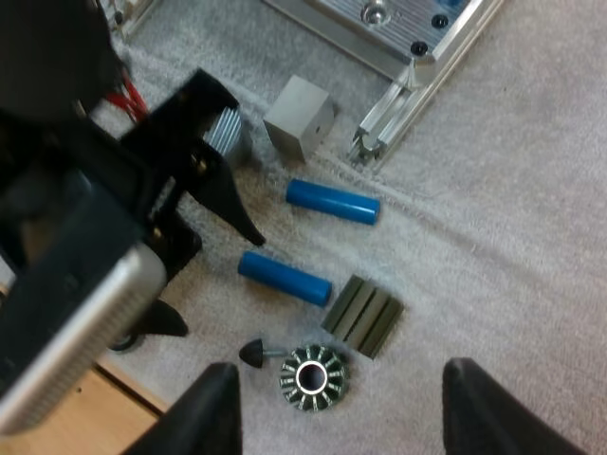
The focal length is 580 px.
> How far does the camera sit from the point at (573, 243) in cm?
38.1 centimeters.
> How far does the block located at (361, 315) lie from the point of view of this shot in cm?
35.7 centimeters.
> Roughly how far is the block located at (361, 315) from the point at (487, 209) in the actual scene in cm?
11.6 centimeters.
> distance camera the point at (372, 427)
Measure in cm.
37.5 centimeters.
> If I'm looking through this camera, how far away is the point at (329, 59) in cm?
43.4 centimeters.
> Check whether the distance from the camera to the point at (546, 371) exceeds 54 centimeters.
No.
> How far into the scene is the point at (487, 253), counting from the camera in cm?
38.7 centimeters.
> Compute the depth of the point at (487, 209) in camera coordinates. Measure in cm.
39.4 centimeters.
